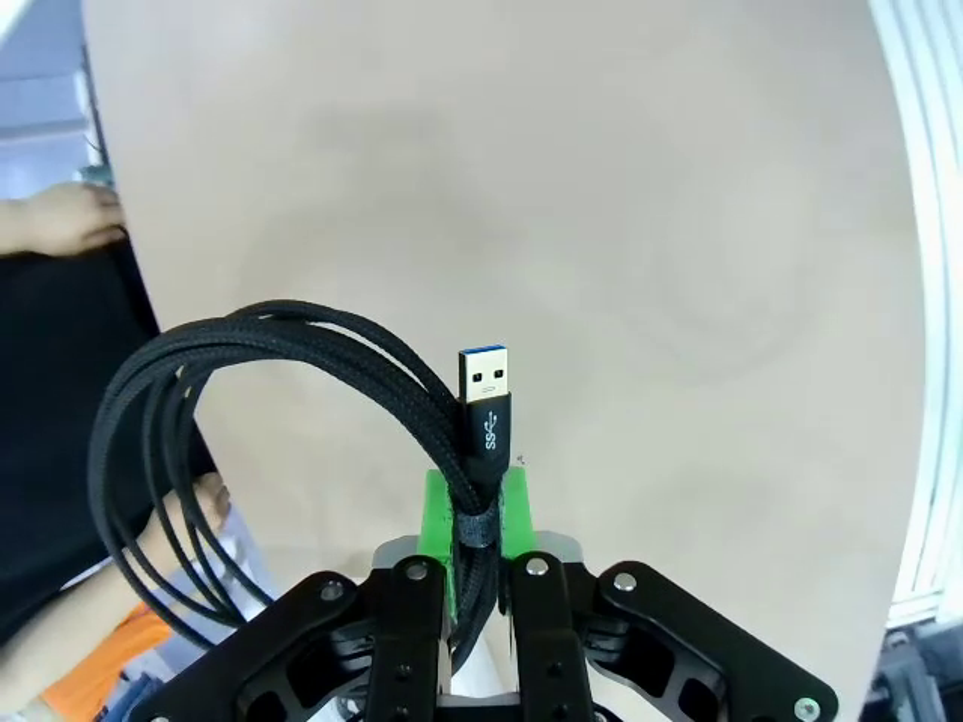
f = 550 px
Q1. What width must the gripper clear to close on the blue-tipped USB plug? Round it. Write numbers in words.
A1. One centimetre.

